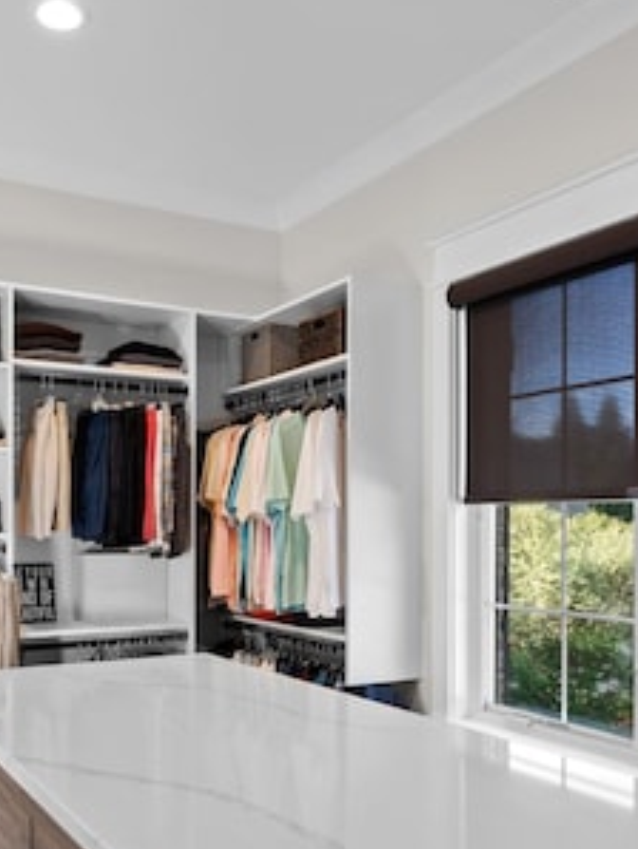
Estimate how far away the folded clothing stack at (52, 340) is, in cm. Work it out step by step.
Endpoints: (14, 336), (82, 342)
Real span ≈ 25.6 cm
Span in the image = √((82 − 14)² + (342 − 336)²) = 68 px
Focal length ≈ 900 px
Depth = focal length × real span / span in the image = 900 × 25.6 / 68 = 338.8 cm
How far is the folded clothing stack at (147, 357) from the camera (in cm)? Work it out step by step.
Endpoints: (102, 356), (183, 363)
Real span ≈ 31.8 cm
Span in the image = √((183 − 102)² + (363 − 356)²) = 81 px
Depth = focal length × real span / span in the image = 900 × 31.8 / 81 = 353.3 cm
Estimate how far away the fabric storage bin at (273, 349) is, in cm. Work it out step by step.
Endpoints: (269, 323), (269, 377)
Real span ≈ 22.1 cm
Span in the image = 377 − 323 = 54 px
Depth = focal length × real span / span in the image = 900 × 22.1 / 54 = 368.3 cm
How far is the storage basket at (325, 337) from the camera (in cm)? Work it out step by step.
Endpoints: (342, 304), (301, 361)
Real span ≈ 25.6 cm
Span in the image = √((342 − 301)² + (361 − 304)²) = 70 px
Depth = focal length × real span / span in the image = 900 × 25.6 / 70 = 329.1 cm
